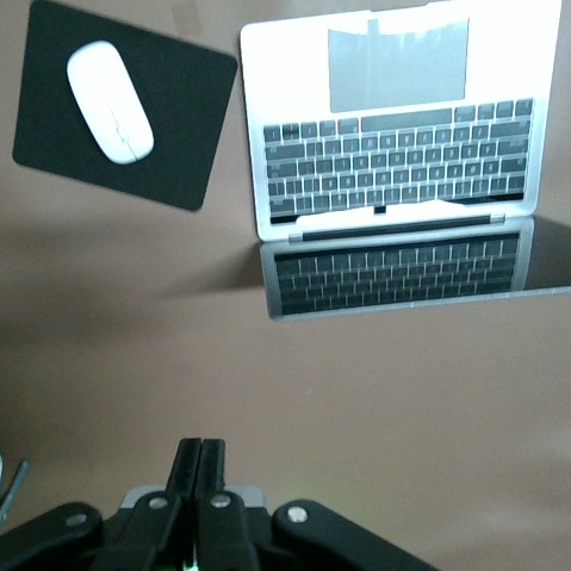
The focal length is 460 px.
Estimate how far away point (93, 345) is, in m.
0.560
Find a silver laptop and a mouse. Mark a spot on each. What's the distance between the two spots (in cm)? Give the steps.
Silver laptop: pixel (397, 119), depth ≈ 46.4 cm
Mouse: pixel (105, 94), depth ≈ 44.5 cm
Offset across the image ≈ 29.0 cm
Depth offset = 46.4 − 44.5 = 1.9 cm
Straight-line distance = √(offset across the image² + depth offset²) = √(29.0² + 1.9²) = 29.1 cm
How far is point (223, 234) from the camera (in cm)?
51.3
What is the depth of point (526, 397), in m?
0.582
